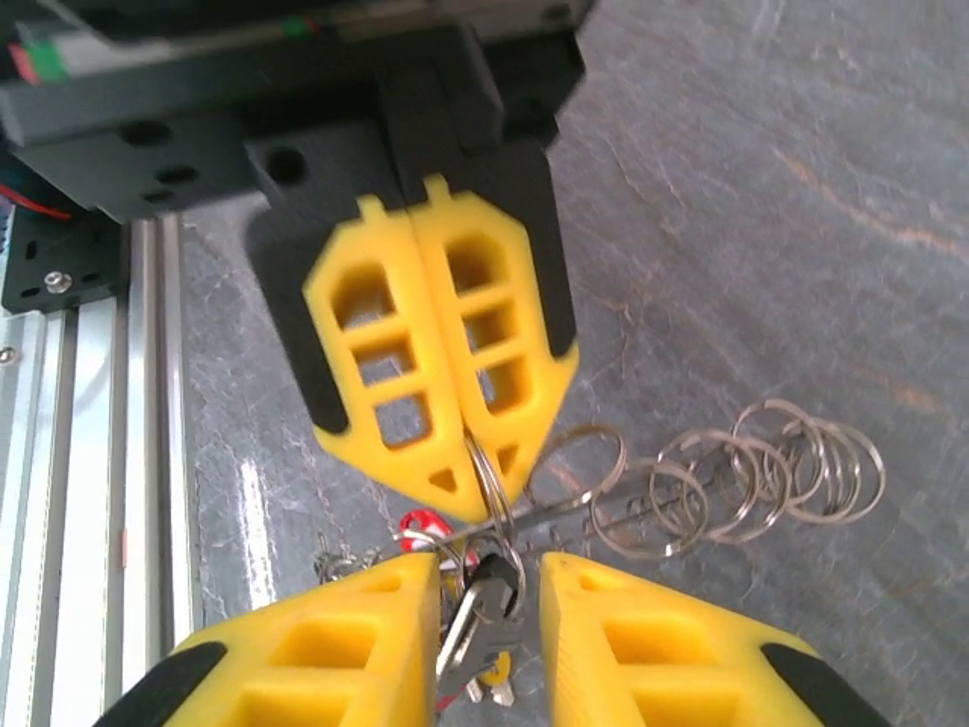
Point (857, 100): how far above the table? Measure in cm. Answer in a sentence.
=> It's 0.0 cm up.
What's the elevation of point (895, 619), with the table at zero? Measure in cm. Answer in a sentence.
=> Its height is 0.0 cm.
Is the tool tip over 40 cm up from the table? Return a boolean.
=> False.
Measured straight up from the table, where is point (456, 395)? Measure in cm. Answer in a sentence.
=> Its height is 18.0 cm.
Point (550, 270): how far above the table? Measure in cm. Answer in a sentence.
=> It's 18.9 cm up.
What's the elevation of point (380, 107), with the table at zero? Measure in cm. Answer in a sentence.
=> It's 21.5 cm up.
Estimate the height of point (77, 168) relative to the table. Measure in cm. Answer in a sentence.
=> It's 21.8 cm up.
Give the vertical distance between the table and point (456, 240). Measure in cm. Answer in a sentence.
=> Its height is 19.8 cm.
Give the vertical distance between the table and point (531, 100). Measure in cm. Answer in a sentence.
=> It's 19.3 cm up.
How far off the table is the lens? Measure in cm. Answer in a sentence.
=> The camera is at 27.8 cm.
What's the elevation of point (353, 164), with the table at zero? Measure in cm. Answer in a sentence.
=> Its height is 21.0 cm.
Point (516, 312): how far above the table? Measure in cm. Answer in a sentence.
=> It's 18.6 cm up.
